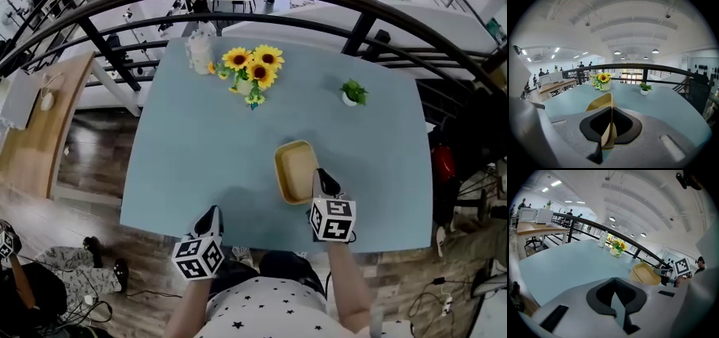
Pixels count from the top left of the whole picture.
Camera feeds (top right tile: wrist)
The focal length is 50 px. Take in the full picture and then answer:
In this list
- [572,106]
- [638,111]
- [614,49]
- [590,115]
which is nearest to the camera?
[590,115]

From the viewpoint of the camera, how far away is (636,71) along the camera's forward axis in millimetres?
5451

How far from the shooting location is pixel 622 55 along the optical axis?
18.975 feet

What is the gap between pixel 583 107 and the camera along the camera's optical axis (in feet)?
0.828

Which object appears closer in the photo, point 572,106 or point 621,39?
point 572,106

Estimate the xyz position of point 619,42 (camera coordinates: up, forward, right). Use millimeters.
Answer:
(3714, 3783, 647)

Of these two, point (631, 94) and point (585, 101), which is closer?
point (585, 101)

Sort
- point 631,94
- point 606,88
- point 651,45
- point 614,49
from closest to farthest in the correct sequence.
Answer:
point 631,94 < point 606,88 < point 651,45 < point 614,49

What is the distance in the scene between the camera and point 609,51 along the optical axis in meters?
5.119

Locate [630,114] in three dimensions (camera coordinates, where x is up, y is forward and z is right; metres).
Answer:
(-0.052, 0.073, 0.030)

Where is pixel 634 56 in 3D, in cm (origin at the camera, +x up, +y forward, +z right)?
(324.9, 530.4, 268.1)

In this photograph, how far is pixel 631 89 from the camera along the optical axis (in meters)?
0.478

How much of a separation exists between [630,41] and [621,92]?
503.8cm

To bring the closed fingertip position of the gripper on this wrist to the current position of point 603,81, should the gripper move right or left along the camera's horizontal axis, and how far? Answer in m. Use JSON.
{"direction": "left", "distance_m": 0.063}

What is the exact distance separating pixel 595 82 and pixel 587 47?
3.703 metres

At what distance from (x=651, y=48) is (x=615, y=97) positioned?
6.100 meters

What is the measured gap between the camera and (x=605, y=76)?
41.6 cm

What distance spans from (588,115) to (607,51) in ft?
19.296

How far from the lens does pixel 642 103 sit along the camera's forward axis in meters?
0.268

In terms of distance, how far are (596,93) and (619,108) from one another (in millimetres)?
355

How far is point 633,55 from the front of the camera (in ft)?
17.474

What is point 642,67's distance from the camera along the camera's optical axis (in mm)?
591

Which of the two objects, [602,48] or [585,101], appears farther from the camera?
[602,48]

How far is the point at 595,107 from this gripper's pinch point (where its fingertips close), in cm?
11.0

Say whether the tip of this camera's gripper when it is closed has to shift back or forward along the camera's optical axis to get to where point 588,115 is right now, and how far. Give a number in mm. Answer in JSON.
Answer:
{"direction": "back", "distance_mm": 41}

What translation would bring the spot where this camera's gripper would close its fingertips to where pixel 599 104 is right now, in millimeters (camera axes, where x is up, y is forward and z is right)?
(-33, 83, -45)

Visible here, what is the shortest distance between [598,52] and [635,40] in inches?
134.27
